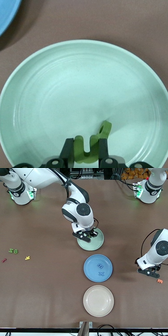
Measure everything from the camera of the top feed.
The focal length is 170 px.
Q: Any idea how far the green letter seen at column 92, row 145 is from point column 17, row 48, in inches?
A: 5.5
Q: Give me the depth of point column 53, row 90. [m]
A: 0.209
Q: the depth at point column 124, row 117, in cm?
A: 20.6
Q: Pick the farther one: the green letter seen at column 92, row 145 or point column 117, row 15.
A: point column 117, row 15
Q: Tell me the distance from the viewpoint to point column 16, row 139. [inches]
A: 8.6
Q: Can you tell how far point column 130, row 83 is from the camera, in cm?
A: 19.3
